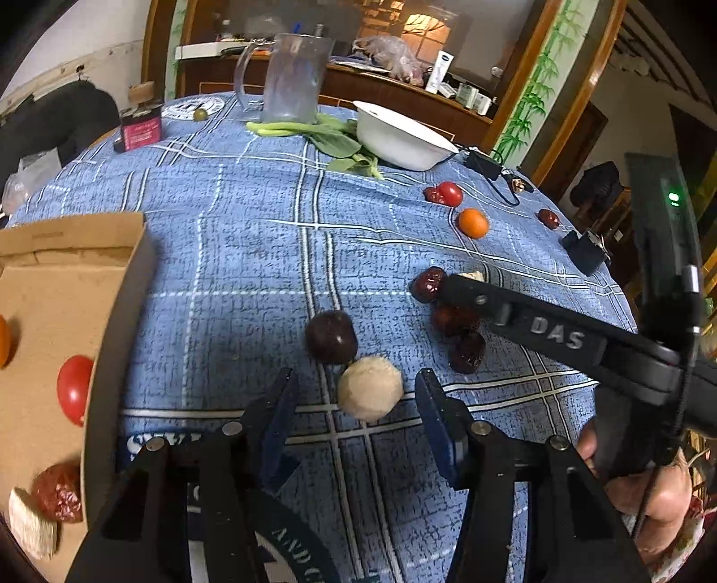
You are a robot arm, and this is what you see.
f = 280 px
Which is closer: the spot at pixel x=417, y=361, the spot at pixel x=395, y=171?
Answer:
The spot at pixel x=417, y=361
Please tell me the depth of the spot at pixel x=378, y=519 as seen from the camera. (Unit: inches) A rough figure will do.
Answer:
Approximately 4 inches
Not the pixel distance, the real one: how far is the spot at pixel x=131, y=280 from the spot at pixel x=395, y=171 (inches)? A rough figure will do.
Answer:
Approximately 11 inches
What's the distance between the spot at pixel x=224, y=386 and the spot at pixel x=378, y=519 (inches)? A rough figure will do.
Answer:
Approximately 4 inches
Which is further off, the spot at pixel x=403, y=277 or the spot at pixel x=224, y=386?
Answer:
The spot at pixel x=403, y=277
Please tell me the depth of the spot at pixel x=485, y=119 as seen from the camera. (Unit: inches) A rough figure will do.
Answer:
Approximately 27 inches
